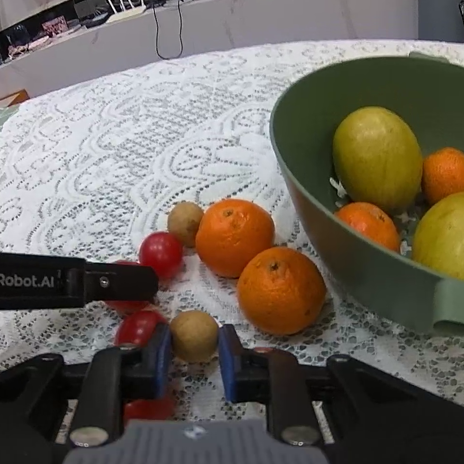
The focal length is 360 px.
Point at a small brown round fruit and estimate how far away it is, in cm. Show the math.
Location: (194, 335)
Opposite edges: (191, 310), (200, 363)
Size in the image = sqrt((200 - 191)^2 + (363 - 310)^2) = 54 px
Real size ≈ 2.2 cm
Distance from the camera = focal length * real size / size in the image = 360 * 2.2 / 54 = 14.7 cm
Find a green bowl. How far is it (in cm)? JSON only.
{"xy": [457, 296], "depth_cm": 8.7}
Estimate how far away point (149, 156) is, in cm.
32.9
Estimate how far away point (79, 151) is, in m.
0.38
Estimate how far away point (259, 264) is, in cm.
17.4
